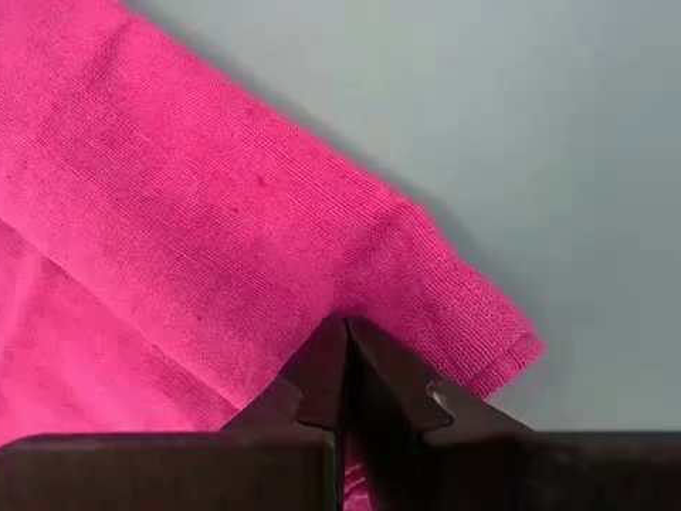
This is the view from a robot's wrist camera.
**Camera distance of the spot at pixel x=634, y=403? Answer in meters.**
I'd say 0.10 m.

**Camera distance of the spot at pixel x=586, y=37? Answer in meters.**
I'd say 0.09 m.

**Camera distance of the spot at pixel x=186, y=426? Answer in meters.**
I'd say 0.12 m.

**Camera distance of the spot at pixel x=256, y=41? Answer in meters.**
I'd say 0.11 m.

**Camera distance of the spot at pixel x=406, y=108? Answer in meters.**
I'd say 0.10 m.

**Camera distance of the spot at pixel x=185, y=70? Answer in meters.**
I'd say 0.11 m.

